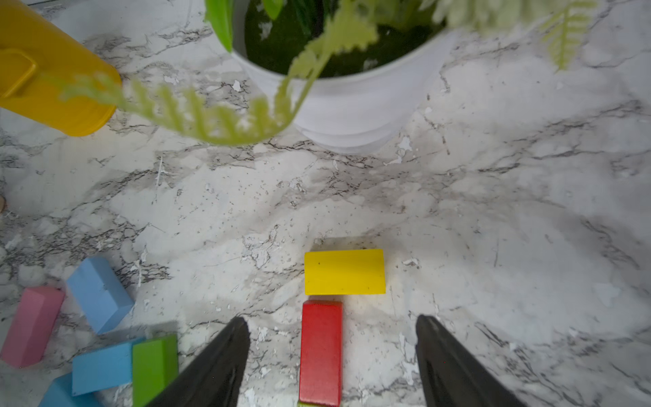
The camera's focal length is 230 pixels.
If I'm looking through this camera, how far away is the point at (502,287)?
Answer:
I'd say 165mm.
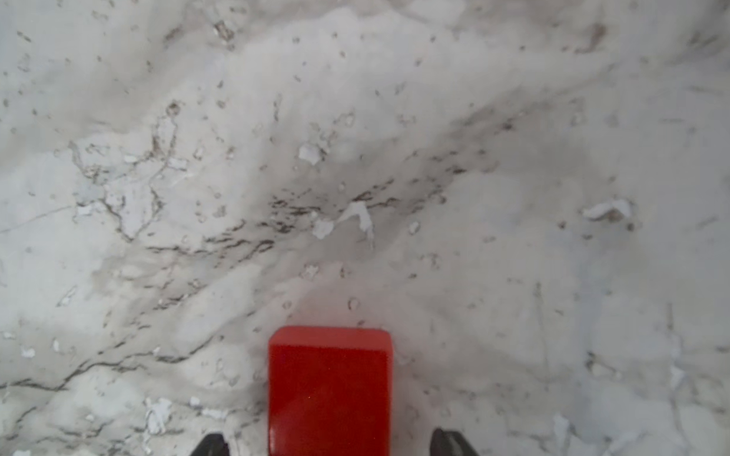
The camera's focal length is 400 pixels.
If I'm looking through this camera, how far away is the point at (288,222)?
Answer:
I'd say 106mm.
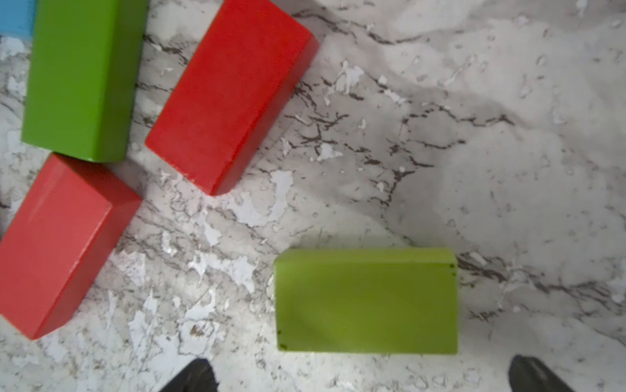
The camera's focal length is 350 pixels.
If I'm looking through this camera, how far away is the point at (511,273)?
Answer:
I'd say 115mm.
